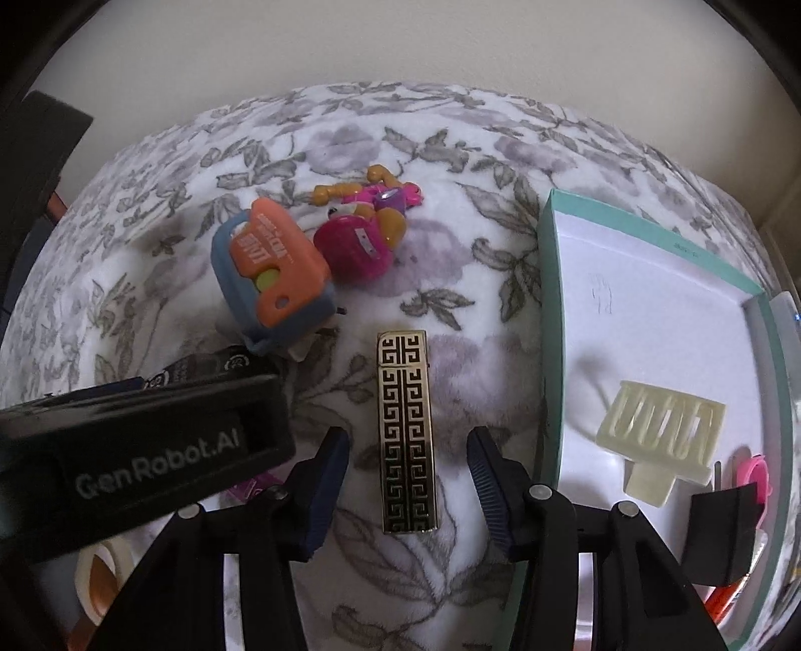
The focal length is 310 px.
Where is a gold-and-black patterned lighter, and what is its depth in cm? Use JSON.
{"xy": [404, 407], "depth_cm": 11.4}
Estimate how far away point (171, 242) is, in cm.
17.8
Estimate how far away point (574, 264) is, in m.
0.15
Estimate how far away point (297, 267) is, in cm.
10.2
